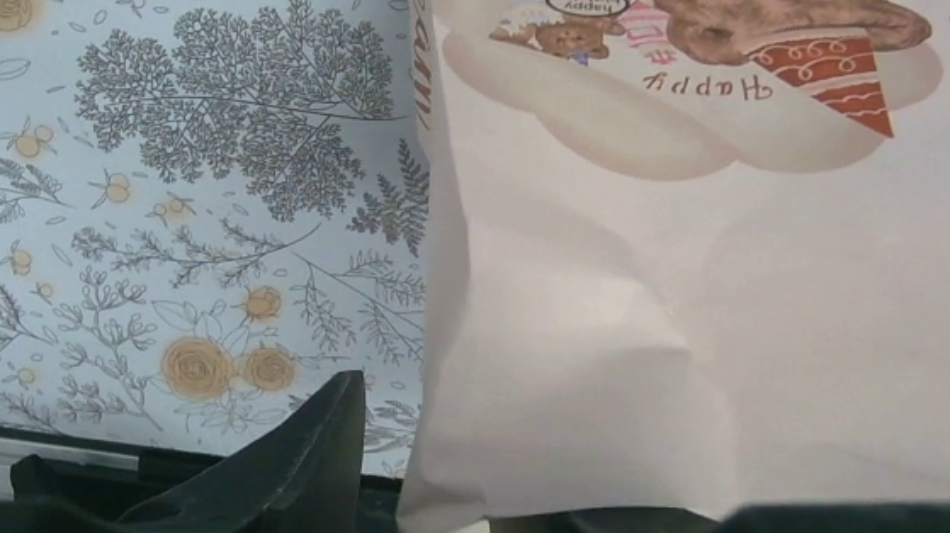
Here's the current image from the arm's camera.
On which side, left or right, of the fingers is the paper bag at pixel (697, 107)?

right

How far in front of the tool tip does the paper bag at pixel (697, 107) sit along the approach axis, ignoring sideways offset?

5.4 centimetres

